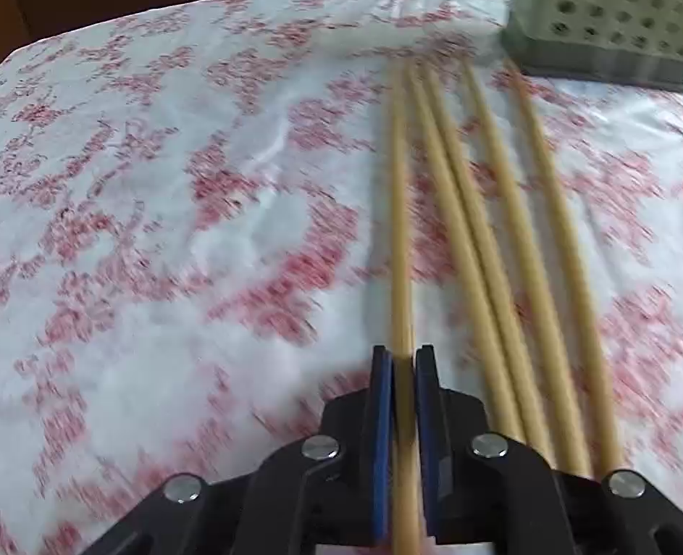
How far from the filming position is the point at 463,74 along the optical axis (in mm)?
214

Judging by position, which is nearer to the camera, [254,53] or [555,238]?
[555,238]

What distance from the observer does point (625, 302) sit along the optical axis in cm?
13.3

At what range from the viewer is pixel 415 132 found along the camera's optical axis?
0.615 feet

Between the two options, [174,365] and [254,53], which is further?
[254,53]

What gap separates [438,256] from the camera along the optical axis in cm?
15.1

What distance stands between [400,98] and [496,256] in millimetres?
100

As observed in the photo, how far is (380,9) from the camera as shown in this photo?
26.6 centimetres

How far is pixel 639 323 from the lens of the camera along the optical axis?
128mm

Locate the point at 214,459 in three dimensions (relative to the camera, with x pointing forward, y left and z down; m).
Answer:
(0.118, 0.038, 0.053)

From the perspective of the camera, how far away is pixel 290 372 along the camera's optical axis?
132 millimetres

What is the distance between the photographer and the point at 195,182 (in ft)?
0.595

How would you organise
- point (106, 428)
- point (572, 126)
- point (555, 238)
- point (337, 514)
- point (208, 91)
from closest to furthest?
point (337, 514) → point (106, 428) → point (555, 238) → point (572, 126) → point (208, 91)

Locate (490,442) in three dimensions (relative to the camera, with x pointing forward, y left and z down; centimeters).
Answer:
(7.5, -2.7, 3.1)

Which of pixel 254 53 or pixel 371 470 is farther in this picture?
pixel 254 53

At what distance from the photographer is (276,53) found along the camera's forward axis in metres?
0.238

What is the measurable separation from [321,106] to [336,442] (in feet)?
0.554

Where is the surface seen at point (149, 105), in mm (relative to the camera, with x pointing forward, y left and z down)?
(221, 111, -94)

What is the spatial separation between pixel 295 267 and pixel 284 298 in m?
0.012

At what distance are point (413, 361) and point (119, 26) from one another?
1.199ft

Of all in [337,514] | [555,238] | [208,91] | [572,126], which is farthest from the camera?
[208,91]

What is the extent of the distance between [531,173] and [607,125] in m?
0.063

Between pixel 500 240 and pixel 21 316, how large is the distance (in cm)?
19.5
